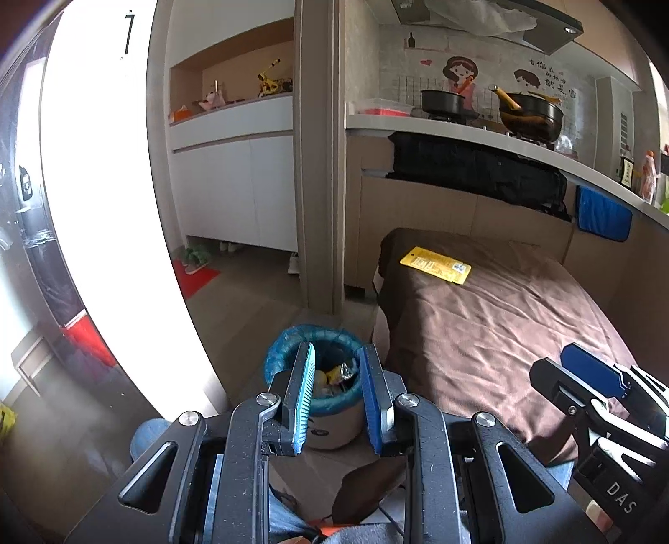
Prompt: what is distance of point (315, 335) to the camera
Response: I'd say 0.665 m.

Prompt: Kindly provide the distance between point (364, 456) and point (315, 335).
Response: Roughly 0.393 m in a straight line.

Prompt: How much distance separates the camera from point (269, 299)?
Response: That's 1.249 m.

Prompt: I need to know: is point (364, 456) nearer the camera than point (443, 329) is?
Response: no

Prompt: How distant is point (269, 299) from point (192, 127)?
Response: About 1.164 m apart.

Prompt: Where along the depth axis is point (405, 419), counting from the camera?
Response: Close to 0.072 m.

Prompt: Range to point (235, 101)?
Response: Point (235, 101) sits about 1.298 m away.

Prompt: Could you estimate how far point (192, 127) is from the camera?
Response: I'd say 1.174 m.

